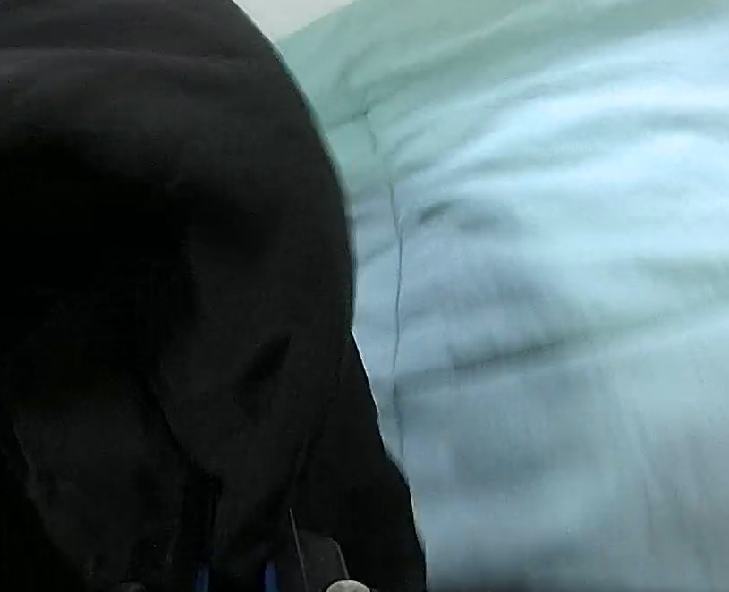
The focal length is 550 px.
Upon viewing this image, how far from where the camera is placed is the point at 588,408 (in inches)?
7.64

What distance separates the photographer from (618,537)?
0.513ft

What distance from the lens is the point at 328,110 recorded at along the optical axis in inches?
14.99

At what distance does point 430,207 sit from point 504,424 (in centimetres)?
13.5

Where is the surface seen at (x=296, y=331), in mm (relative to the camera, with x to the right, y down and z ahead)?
(-13, 7, 101)

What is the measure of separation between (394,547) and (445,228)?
0.633ft

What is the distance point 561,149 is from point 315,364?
0.735ft

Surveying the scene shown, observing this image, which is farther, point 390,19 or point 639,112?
point 390,19

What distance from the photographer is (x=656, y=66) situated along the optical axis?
0.267 metres

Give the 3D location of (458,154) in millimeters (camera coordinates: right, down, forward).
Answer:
(57, -82, 310)

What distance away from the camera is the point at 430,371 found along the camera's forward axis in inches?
9.42

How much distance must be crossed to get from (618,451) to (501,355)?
0.067 metres

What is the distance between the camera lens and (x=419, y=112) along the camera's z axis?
34.4cm

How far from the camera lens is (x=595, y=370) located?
0.202 meters

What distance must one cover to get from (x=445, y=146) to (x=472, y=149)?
2.0 centimetres

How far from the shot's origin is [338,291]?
0.103 m

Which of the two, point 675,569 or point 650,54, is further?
point 650,54

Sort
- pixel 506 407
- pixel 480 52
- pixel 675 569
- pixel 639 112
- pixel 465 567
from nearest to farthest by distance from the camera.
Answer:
1. pixel 675 569
2. pixel 465 567
3. pixel 506 407
4. pixel 639 112
5. pixel 480 52

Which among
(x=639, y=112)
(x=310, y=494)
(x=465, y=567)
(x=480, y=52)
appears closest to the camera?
(x=310, y=494)

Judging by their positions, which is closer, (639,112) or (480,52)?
(639,112)

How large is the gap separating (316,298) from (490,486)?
12.8 cm

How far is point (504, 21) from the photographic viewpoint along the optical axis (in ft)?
1.094

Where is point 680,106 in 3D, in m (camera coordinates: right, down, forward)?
(0.174, -0.102, 0.247)
